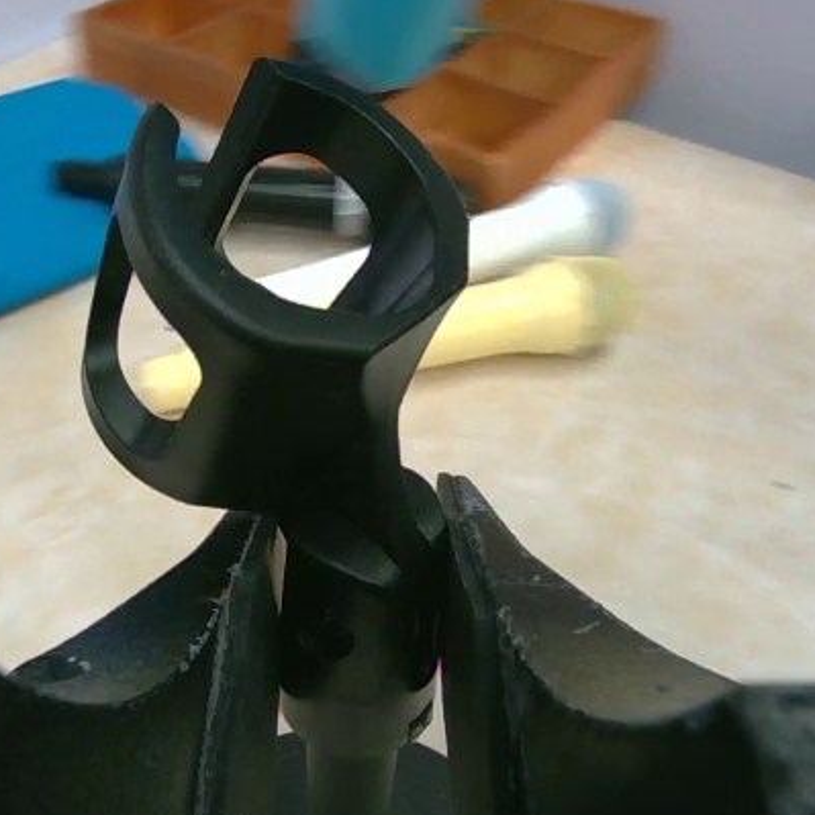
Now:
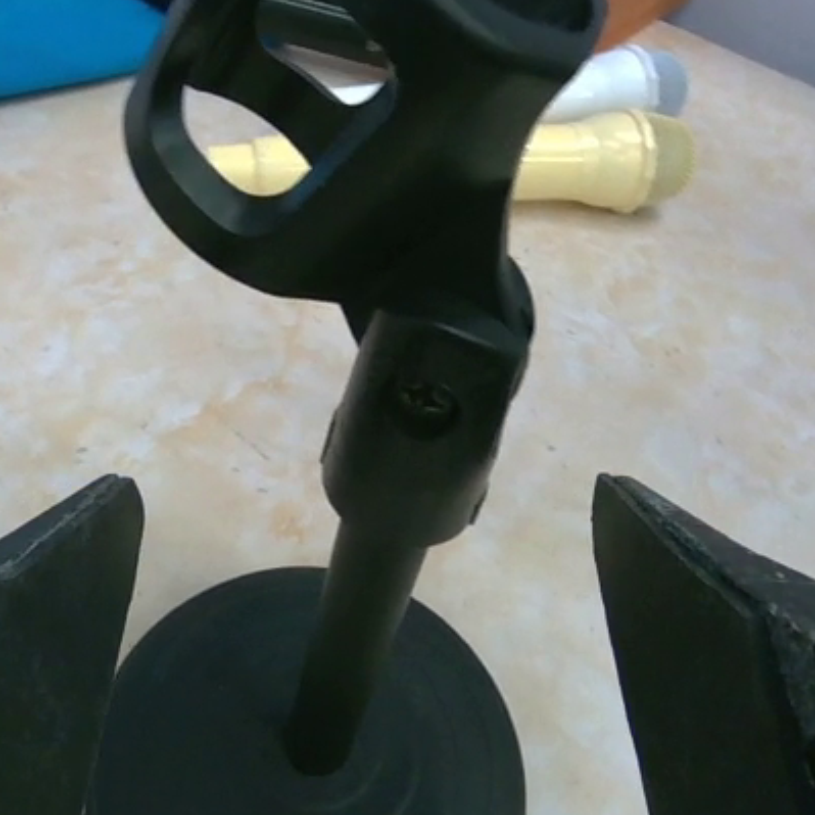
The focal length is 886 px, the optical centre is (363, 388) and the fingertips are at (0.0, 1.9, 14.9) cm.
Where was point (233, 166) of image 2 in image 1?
[160, 382]
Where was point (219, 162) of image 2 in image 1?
[144, 382]
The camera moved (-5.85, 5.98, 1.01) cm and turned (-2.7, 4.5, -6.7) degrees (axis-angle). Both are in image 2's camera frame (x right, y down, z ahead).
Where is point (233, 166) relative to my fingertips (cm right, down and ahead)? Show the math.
In image 1: (160, 382)
Lens distortion: small
Corrected for the turn = (160, 382) rotated by (2.7, -4.5, 6.7) degrees = (90, 311)
Shift in y = 311 − 166 = 145 px
Pixels from centre = 311 − 388 = -77 px
Depth = (focal length × move down − pixels from centre × move ahead) / shift = (886 × 5.98 − (-77) × 1.01) / 145 = (5298.28 − (-77.77)) / 145 = 5376.05 / 145 = 37.1 cm
Right of the camera = (x − centre x) × depth / focal length = (233 − 363) × 37.1 / 886 = -5.4 cm
Down from the camera = (y − centre y) × depth / focal length = (166 − 388) × 37.1 / 886 = -9.3 cm
Offset = (right, down, depth) − fingertips = (-5.4, -9.3, 37.1) − (0.0, 1.9, 14.9) = (-5.4, -11.2, 22.2) cm
Between the fingers? no
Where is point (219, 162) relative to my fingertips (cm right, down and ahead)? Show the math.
In image 1: (144, 382)
Lens distortion: small
Corrected for the turn = (144, 382) rotated by (2.7, -4.5, 6.7) degrees = (73, 309)
Shift in y = 309 − 162 = 147 px
Pixels from centre = 309 − 388 = -79 px
Depth = (focal length × move down − pixels from centre × move ahead) / shift = (886 × 5.98 − (-79) × 1.01) / 147 = (5298.28 − (-79.79)) / 147 = 5378.07 / 147 = 36.6 cm
Right of the camera = (x − centre x) × depth / focal length = (219 − 363) × 36.6 / 886 = -5.9 cm
Down from the camera = (y − centre y) × depth / focal length = (162 − 388) × 36.6 / 886 = -9.3 cm
Offset = (right, down, depth) − fingertips = (-5.9, -9.3, 36.6) − (0.0, 1.9, 14.9) = (-5.9, -11.2, 21.7) cm
Between the fingers? no
